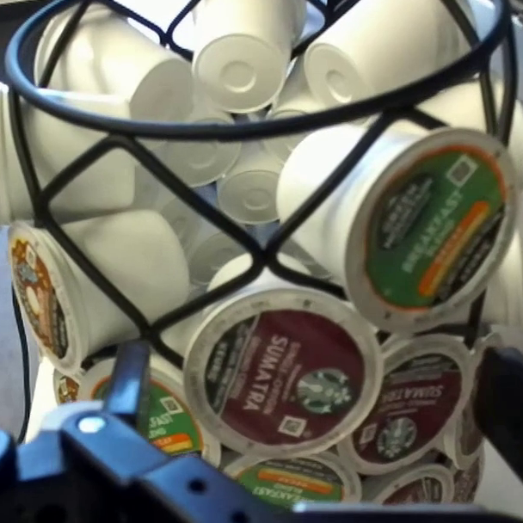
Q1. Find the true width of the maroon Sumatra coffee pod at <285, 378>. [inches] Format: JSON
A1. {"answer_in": 2.0}

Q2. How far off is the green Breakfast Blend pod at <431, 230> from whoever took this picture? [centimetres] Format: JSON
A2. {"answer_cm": 14.9}

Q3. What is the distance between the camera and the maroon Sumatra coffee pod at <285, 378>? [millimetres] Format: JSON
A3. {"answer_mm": 162}

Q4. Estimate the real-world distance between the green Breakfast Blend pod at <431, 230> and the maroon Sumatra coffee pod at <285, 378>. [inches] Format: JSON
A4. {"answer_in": 2.0}

